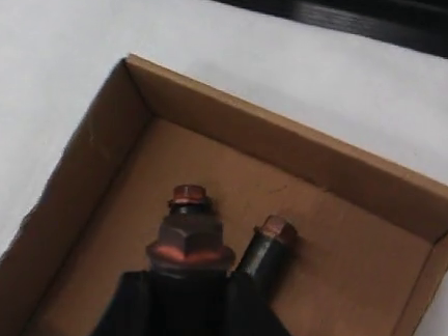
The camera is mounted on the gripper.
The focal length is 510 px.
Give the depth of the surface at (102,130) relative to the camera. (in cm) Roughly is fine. Depth: 22 cm.
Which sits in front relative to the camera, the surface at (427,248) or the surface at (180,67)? The closer one is the surface at (427,248).
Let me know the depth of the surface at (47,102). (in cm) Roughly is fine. I'd say 26 cm.
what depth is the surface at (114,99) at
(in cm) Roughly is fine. Roughly 22 cm.
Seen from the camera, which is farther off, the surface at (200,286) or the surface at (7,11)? The surface at (7,11) sits farther back.
